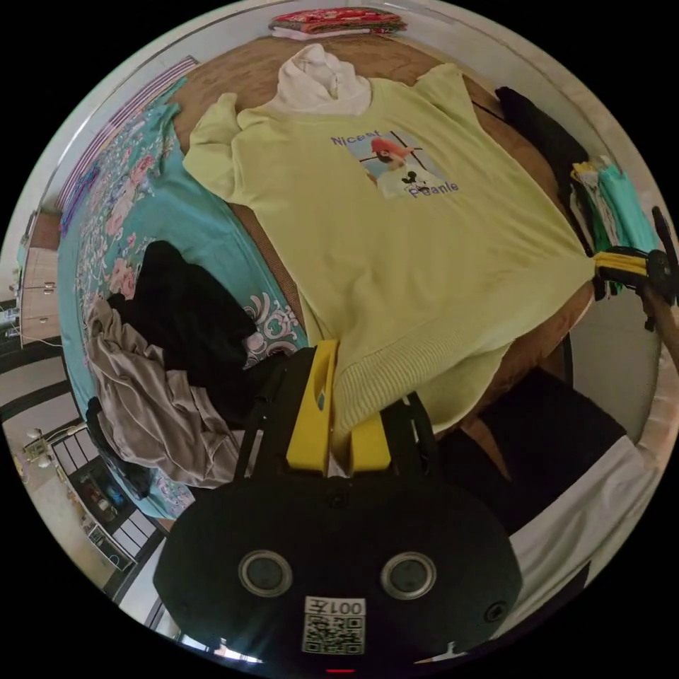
Q: What depth would a depth sensor at the camera report for the spot at pixel [288, 501] (centimetres)? Just the number.
A: 4.4
